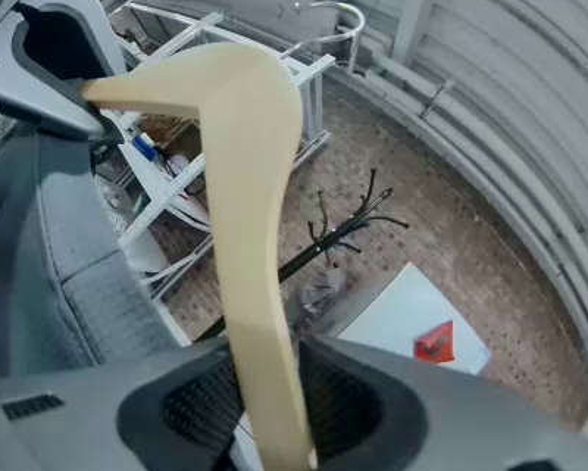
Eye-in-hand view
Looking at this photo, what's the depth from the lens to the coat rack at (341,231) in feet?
About 2.9 feet from the camera.
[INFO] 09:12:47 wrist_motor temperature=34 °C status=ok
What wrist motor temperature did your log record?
34 °C
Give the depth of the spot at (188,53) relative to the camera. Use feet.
I'd say 0.3 feet.
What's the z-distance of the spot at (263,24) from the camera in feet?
Roughly 5.0 feet from the viewpoint.
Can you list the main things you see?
Curved tan piece, black coat stand, white frame, white surface, red item, brick-patterned floor
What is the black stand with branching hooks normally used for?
Hanging coats and hats
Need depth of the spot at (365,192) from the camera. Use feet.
Maybe 4.7 feet.
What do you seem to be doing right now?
Holding a curved, pale wooden-looking piece
